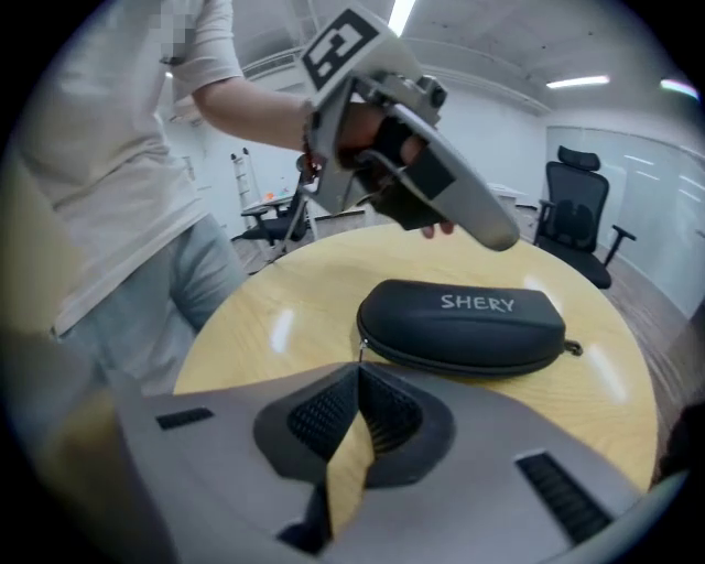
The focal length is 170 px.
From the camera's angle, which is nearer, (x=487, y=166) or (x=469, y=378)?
(x=469, y=378)

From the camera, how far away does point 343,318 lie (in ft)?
0.565

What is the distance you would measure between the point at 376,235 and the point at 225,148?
405.4 centimetres

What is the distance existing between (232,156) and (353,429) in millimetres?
4091

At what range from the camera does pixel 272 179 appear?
263.9 centimetres

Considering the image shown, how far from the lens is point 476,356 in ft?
0.309

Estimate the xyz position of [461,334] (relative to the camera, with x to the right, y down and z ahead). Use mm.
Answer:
(71, 37, 100)

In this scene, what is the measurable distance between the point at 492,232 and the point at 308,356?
166 mm

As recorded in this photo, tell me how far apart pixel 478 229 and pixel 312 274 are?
8.84 inches

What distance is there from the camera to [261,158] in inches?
95.76

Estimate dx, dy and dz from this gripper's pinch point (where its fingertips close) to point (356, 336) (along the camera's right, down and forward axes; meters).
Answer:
(0.006, 0.000, 0.046)

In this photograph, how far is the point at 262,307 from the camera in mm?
201

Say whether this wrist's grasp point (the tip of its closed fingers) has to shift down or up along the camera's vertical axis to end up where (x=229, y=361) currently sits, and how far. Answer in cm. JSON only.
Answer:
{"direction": "down", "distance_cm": 3.1}

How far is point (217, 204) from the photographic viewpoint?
9.116 feet

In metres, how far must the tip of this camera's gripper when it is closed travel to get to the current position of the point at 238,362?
0.118

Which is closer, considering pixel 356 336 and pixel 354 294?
pixel 356 336

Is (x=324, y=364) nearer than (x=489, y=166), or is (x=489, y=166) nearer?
(x=324, y=364)

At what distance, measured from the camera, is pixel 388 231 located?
0.374 metres

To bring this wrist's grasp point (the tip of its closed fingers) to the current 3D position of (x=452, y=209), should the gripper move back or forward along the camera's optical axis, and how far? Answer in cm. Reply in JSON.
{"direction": "back", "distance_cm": 2.4}

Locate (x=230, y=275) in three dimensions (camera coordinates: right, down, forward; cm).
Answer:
(-26.2, -0.8, 29.8)

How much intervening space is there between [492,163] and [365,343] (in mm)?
4471

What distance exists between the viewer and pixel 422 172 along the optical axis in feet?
0.254

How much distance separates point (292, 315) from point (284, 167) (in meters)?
3.376

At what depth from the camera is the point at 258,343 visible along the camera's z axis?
155mm

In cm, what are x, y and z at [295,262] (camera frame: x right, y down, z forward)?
(-11.4, -3.2, 30.0)

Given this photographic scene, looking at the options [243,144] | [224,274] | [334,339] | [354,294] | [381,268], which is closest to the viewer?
[334,339]

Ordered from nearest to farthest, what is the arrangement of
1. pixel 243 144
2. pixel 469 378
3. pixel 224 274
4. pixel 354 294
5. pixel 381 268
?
pixel 469 378 → pixel 354 294 → pixel 381 268 → pixel 224 274 → pixel 243 144
